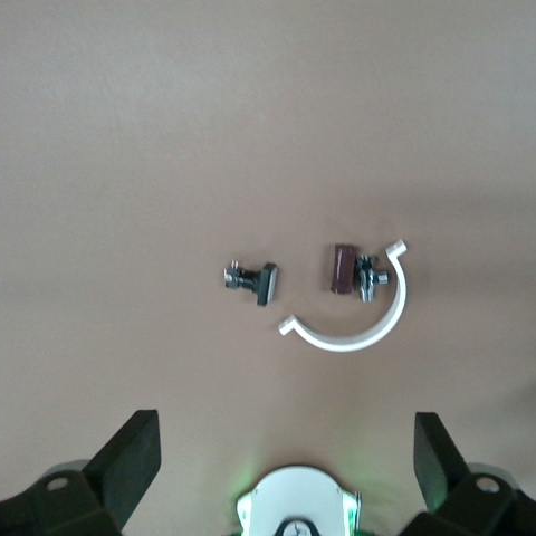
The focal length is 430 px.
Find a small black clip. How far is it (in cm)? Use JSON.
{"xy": [237, 278], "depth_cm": 55.0}
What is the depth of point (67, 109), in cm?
49.7
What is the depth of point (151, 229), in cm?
54.4
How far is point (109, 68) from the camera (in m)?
0.485
